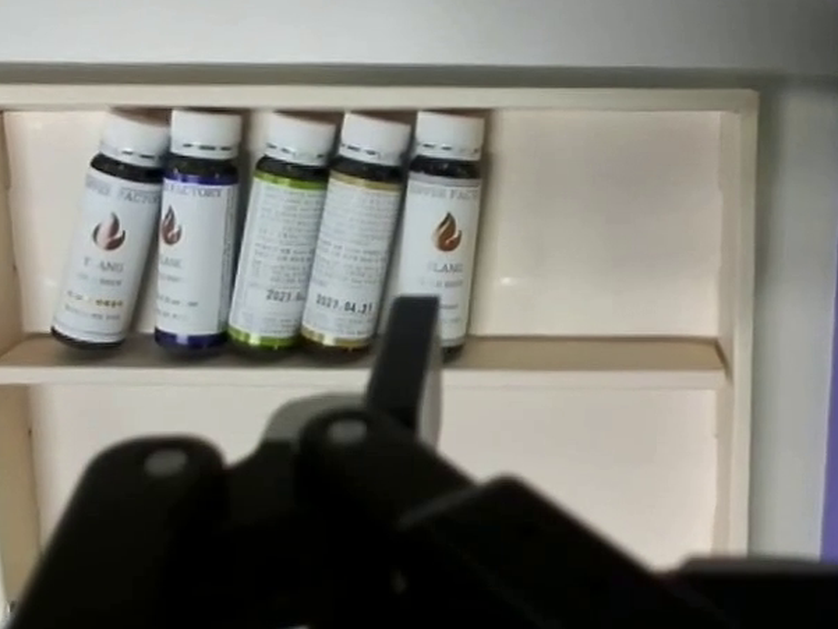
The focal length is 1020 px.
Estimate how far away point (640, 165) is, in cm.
34.5
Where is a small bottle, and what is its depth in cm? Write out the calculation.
Location: (123, 182)
Opposite edges: (87, 348), (140, 117)
Size in the image = sqrt((140 - 87)**2 + (348 - 117)**2) = 237 px
True size ~ 7.9 cm
Depth = focal length * true size / size in the image = 1020 * 7.9 / 237 = 34.0 cm
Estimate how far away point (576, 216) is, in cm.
34.9
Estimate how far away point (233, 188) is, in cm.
33.9
